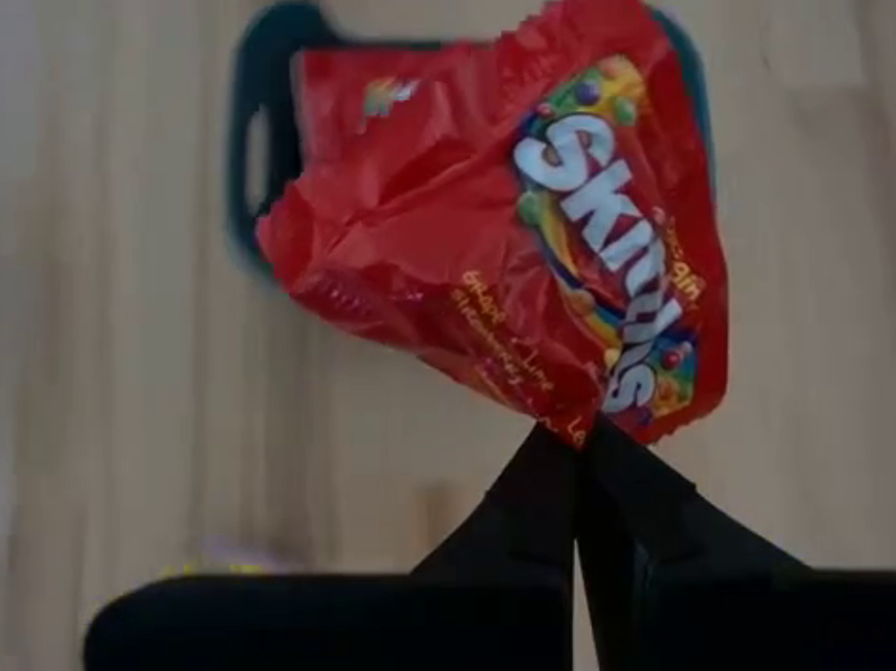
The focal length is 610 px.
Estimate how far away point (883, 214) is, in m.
0.266
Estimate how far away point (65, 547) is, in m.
0.218
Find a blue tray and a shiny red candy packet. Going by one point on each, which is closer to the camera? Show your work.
Blue tray: pixel (288, 29), depth ≈ 20.3 cm
Shiny red candy packet: pixel (494, 239), depth ≈ 8.4 cm
Comparison: 8.4 < 20.3
Answer: shiny red candy packet
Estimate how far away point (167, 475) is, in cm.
22.5
